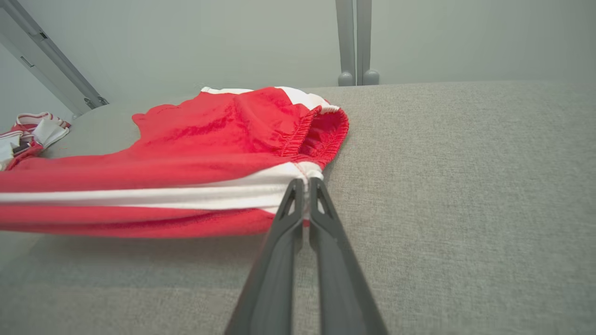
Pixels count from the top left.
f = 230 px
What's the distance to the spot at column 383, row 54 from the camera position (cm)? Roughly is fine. 56 centimeters.
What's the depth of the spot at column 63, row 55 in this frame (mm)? The spot at column 63, row 55 sits about 776 millimeters away.
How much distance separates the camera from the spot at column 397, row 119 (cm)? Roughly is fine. Roughly 26 centimeters from the viewpoint.
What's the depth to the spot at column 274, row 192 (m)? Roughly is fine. I'd say 0.13 meters.
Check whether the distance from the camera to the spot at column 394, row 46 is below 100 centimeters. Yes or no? Yes.
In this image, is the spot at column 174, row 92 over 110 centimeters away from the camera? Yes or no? No.
